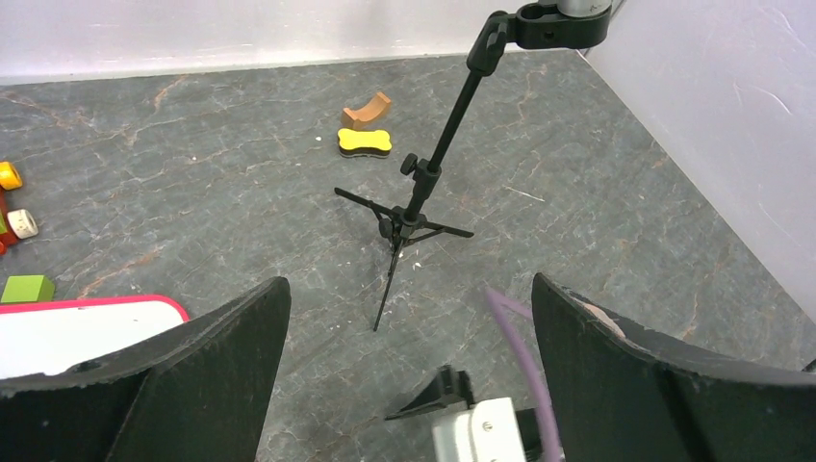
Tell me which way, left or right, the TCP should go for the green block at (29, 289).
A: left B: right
A
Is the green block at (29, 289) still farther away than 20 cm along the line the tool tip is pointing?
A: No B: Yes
A
